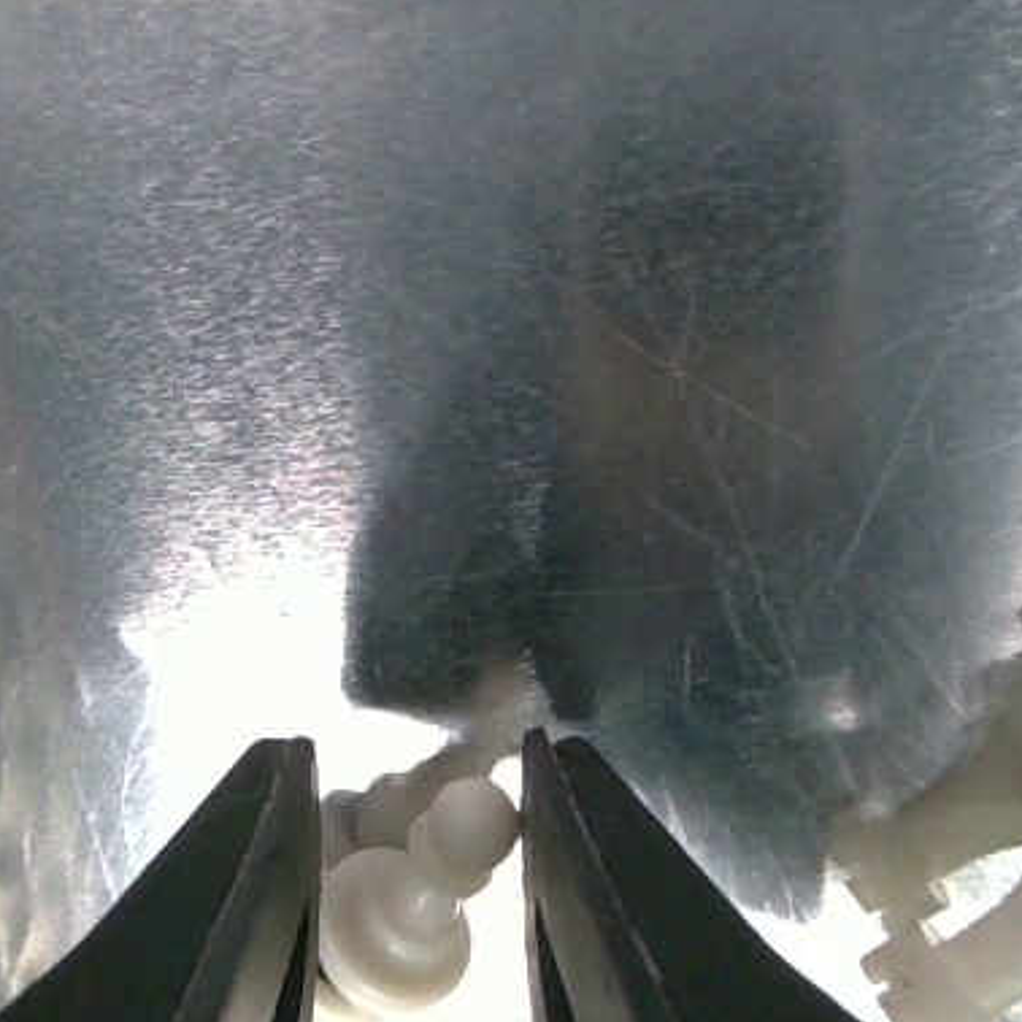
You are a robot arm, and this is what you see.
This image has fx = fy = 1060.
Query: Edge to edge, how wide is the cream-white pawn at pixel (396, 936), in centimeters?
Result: 1.2
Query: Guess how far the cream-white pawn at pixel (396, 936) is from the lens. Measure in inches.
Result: 3.7
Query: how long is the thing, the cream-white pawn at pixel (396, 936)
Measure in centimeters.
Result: 2.1
